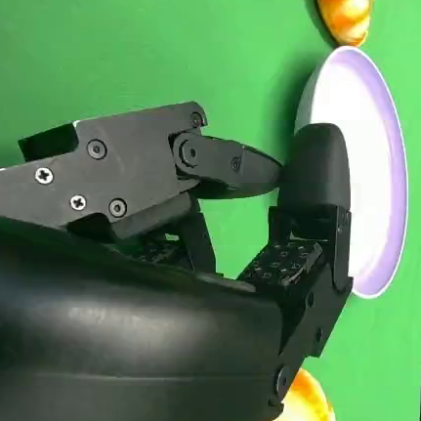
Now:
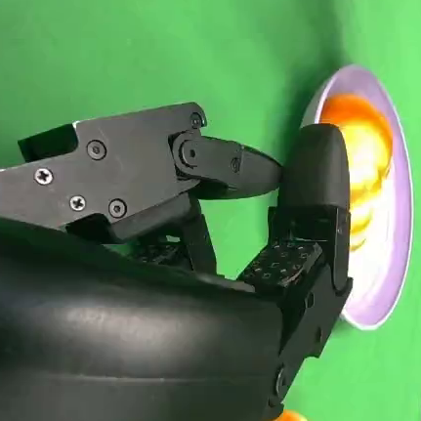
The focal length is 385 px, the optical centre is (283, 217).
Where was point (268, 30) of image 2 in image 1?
[267, 14]
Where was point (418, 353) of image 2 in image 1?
[416, 333]
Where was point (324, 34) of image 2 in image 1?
[321, 21]
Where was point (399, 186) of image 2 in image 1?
[394, 168]
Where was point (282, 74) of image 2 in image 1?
[282, 56]
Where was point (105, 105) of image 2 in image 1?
[119, 75]
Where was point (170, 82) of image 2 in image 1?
[178, 57]
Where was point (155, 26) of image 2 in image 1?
[164, 5]
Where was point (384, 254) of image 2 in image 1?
[381, 233]
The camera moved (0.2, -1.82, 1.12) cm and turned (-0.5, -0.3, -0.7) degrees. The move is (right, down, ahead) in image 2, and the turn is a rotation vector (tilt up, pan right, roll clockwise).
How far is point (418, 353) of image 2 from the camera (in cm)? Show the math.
Same point in image 1: (416, 333)
Lens distortion: small
Without the rotation = (416, 333) rotated by (0.5, 0.3, 0.7) degrees = (417, 331)
Shift in y = 331 - 353 = -22 px
Pixels from centre = 331 - 217 = 114 px
Depth = (focal length × move down - pixels from centre × move ahead) / shift = (385 × (-1.82) - 114 × 1.12) / (-22) = (-700.7 - 127.68) / (-22) = -828.38 / (-22) = 37.7 cm
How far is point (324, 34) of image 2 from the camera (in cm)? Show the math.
Same point in image 1: (321, 21)
Lens distortion: small
Without the rotation = (321, 21) rotated by (0.5, 0.3, 0.7) degrees = (326, 17)
Shift in y = 17 - 34 = -17 px
Pixels from centre = 17 - 217 = -200 px
Depth = (focal length × move down - pixels from centre × move ahead) / shift = (385 × (-1.82) - (-200) × 1.12) / (-17) = (-700.7 - (-224)) / (-17) = -476.7 / (-17) = 28.0 cm
